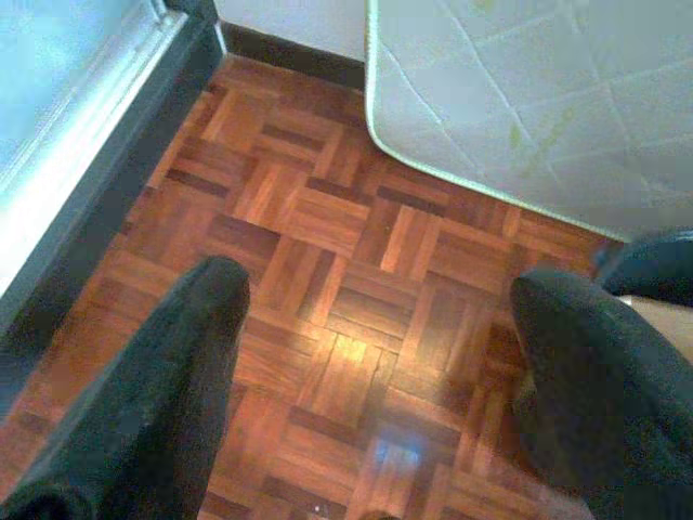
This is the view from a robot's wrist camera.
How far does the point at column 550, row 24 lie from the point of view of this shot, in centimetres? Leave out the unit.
42.7
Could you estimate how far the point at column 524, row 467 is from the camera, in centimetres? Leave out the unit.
60.0
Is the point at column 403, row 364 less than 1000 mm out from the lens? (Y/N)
Y
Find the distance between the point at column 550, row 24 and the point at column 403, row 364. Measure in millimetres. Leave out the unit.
459
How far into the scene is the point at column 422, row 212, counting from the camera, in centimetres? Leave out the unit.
72.6
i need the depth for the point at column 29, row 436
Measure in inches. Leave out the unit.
23.5
